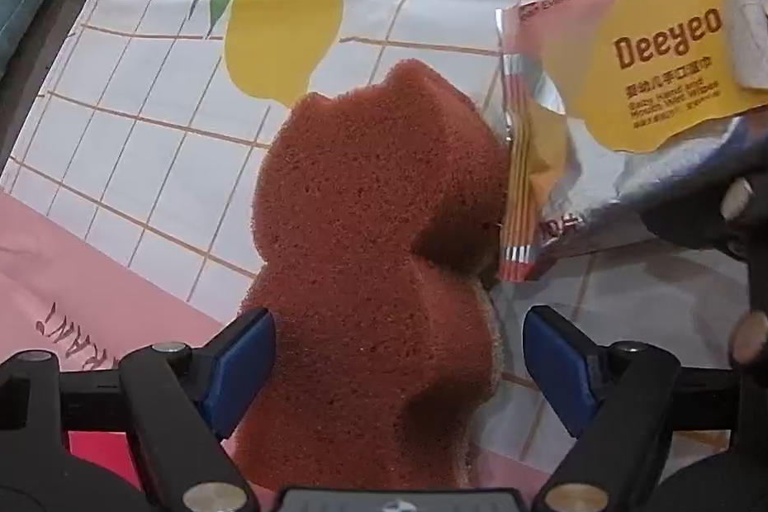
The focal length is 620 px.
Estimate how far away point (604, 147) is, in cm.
14.4
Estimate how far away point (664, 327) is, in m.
0.15
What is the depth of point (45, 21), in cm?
44.3
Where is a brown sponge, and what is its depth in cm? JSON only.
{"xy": [379, 201], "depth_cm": 14.6}
